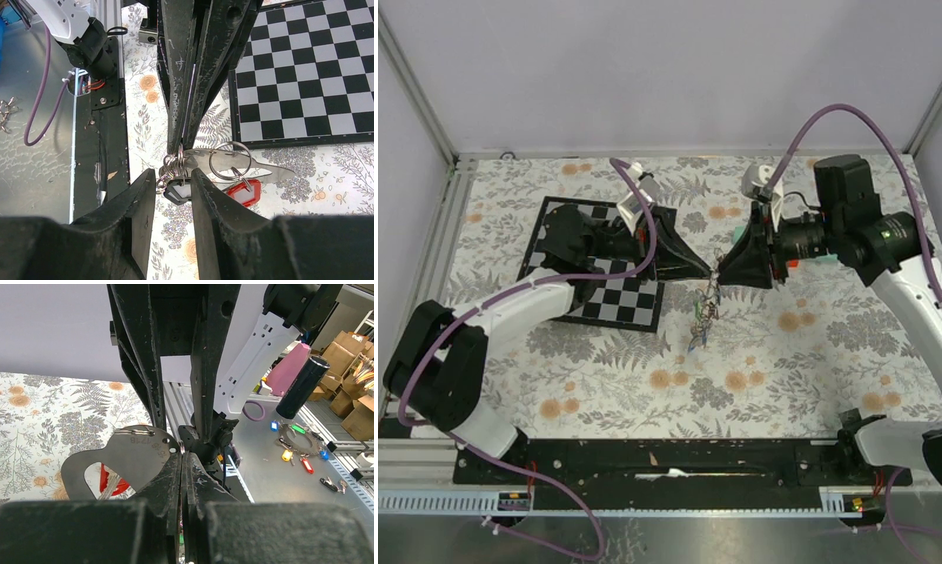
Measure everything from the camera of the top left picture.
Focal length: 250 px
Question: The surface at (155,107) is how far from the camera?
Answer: It's 535 mm away.

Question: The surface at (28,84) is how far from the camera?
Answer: It's 640 mm away.

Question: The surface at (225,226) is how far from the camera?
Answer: It's 65 mm away.

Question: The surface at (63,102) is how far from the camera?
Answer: It's 593 mm away.

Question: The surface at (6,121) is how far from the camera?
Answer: It's 610 mm away.

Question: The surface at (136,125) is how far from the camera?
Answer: It's 529 mm away.

